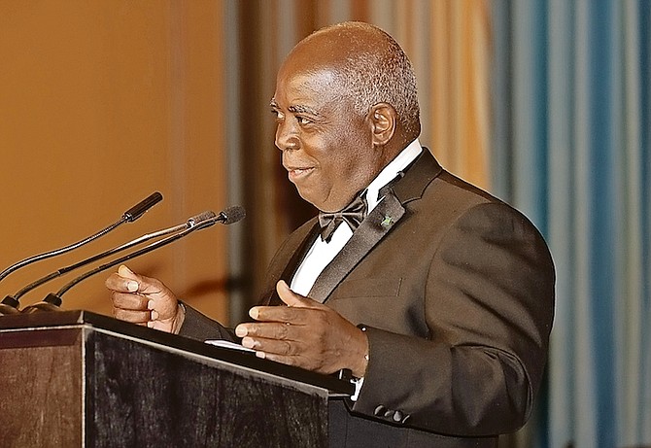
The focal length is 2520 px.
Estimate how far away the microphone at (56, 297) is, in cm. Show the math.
Edges: (25, 311), (243, 207)
True span parallel to the image plane ≈ 42.4 cm
Span in pixels = √((243 - 25)² + (311 - 207)²) = 242 px
Distance from the camera = focal length × true span / span in pixels = 2520 × 42.4 / 242 = 441.5 cm
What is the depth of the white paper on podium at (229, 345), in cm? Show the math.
Edges: (204, 341), (254, 350)
True span parallel to the image plane ≈ 7.9 cm
Span in pixels = √((254 - 204)² + (350 - 341)²) = 51 px
Distance from the camera = focal length × true span / span in pixels = 2520 × 7.9 / 51 = 390.4 cm
